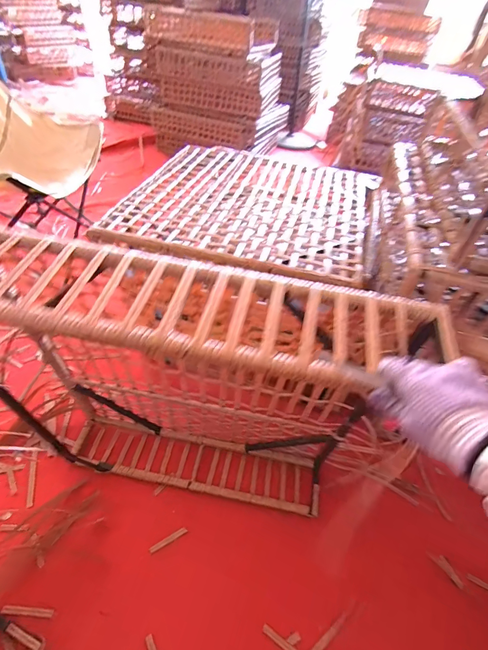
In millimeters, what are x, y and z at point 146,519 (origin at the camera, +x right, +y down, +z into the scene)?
(-218, 435, 768)

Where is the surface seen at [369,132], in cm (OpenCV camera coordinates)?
(73.7, -112.9, 200.8)

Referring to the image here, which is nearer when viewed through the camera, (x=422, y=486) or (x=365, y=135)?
(x=422, y=486)

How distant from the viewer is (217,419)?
2.601 ft

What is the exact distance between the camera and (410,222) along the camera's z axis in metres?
0.63

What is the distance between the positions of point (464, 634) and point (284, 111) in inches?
104.42

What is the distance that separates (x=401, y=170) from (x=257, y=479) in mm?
824

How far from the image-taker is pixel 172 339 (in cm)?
34.6

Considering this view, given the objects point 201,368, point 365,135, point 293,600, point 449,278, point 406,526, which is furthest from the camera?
point 365,135

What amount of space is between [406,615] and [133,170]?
2255 millimetres

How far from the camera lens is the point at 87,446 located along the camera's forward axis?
2.810 feet

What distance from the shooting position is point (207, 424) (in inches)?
33.02

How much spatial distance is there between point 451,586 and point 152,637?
2.035ft

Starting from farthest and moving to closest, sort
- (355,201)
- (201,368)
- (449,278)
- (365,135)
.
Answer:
1. (365,135)
2. (355,201)
3. (201,368)
4. (449,278)

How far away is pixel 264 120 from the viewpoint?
209.1cm

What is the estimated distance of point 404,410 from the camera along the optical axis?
309 mm

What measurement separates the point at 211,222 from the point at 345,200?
406 millimetres

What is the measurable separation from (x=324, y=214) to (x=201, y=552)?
85.3cm

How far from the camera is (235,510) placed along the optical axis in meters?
0.79

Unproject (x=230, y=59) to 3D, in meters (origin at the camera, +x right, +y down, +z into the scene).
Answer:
(-0.075, -1.436, 1.851)

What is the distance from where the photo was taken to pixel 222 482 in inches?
33.16

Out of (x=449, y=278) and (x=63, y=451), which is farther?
(x=63, y=451)

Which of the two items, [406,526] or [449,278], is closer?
[449,278]
